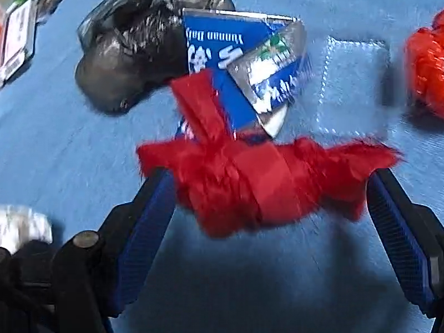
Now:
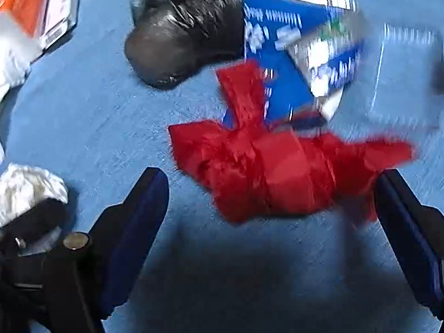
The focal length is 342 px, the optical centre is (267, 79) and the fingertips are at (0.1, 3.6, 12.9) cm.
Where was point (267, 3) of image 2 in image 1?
[207, 25]
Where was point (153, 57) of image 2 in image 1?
[103, 84]
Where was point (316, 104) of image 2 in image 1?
[259, 122]
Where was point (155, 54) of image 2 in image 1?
[104, 81]
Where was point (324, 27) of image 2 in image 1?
[263, 45]
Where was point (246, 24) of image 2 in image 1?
[188, 46]
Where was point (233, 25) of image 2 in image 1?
[176, 48]
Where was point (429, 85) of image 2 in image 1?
[375, 94]
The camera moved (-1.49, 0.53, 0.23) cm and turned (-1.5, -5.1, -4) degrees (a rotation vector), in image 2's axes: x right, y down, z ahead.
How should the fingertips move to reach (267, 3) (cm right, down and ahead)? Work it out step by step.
In image 1: (207, 25)
Lens distortion: small
With the camera's turn undone = (207, 25) rotated by (1.5, 5.1, 4) degrees = (242, 13)
Parallax in x = 242 - 267 = -25 px
Pixels from centre = 242 - 267 = -25 px
Depth = (focal length * move right - pixels from centre * move ahead) / parallax = (342 * (-1.49) - (-25) * 0.23) / (-25) = (-509.58 - (-5.75)) / (-25) = -503.83 / (-25) = 20.2 cm
Right of the camera = (x - centre x) * depth / focal length = (267 - 267) * 20.2 / 342 = 0.0 cm
Down from the camera = (y - centre y) * depth / focal length = (3 - 79) * 20.2 / 342 = -4.5 cm
Offset = (right, down, depth) - fingertips = (0.0, -4.5, 20.2) - (0.1, 3.6, 12.9) = (-0.1, -8.1, 7.3) cm
Is that point where the fingertips would close? no
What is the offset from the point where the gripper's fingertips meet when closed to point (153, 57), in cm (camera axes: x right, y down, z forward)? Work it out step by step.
In image 1: (103, 84)
Lens distortion: too large to triangulate
Estimated depth ≈ 20.6 cm
Right of the camera ≈ -7.2 cm
Down from the camera ≈ -1.4 cm
Offset = (right, down, depth) - fingertips = (-7.2, -1.4, 20.6) - (0.1, 3.6, 12.9) = (-7.3, -5.0, 7.7) cm
Is that point where the fingertips would close? no
